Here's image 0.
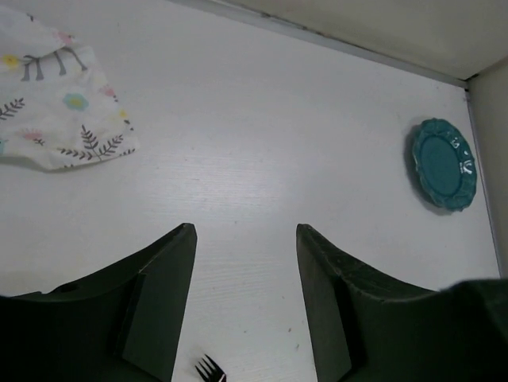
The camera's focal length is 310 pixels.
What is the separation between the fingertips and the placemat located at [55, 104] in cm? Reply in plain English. 34.1cm, roughly.
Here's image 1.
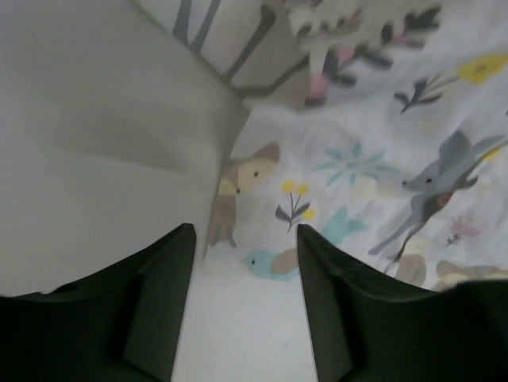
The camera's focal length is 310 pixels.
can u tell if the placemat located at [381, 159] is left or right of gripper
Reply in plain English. Right, I think.
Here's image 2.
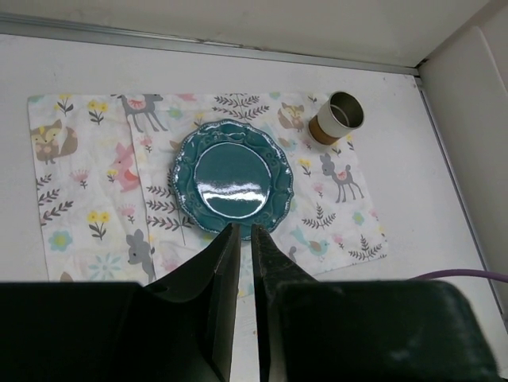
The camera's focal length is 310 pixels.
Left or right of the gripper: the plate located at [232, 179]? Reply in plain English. I'd say left.
